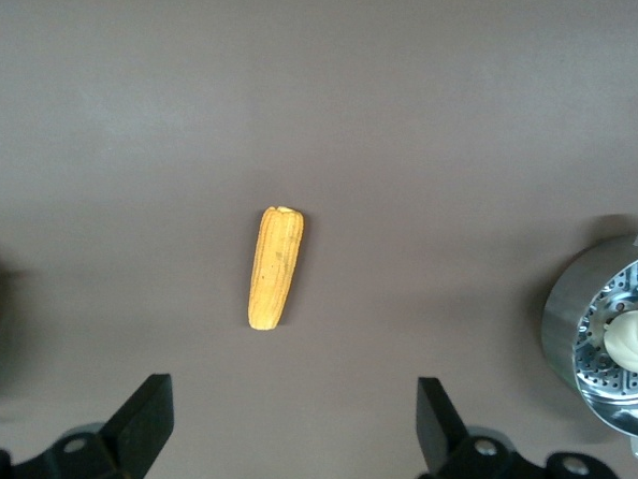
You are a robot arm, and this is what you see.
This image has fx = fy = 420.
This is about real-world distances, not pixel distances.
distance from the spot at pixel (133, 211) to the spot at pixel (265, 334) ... 9.2 inches.
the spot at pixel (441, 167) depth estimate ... 20.1 inches.
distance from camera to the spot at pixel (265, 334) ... 22.1 inches.
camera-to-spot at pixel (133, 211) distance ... 21.0 inches.
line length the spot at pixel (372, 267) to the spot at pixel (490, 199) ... 6.8 inches.
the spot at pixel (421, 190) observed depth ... 20.4 inches.
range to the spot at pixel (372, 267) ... 21.2 inches.
